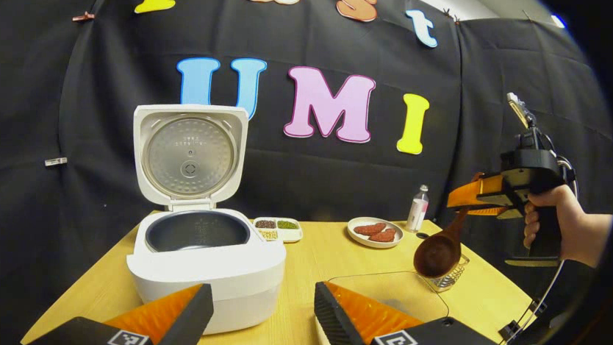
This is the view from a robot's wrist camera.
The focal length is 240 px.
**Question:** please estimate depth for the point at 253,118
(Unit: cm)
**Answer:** 79.5 centimetres

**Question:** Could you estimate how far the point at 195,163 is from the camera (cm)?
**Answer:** 46.5 centimetres

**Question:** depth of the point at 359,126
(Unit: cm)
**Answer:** 88.2 centimetres

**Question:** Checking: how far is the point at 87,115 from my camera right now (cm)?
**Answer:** 58.0 centimetres

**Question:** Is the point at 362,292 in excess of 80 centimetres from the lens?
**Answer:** no

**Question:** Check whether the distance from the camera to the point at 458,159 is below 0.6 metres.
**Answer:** no

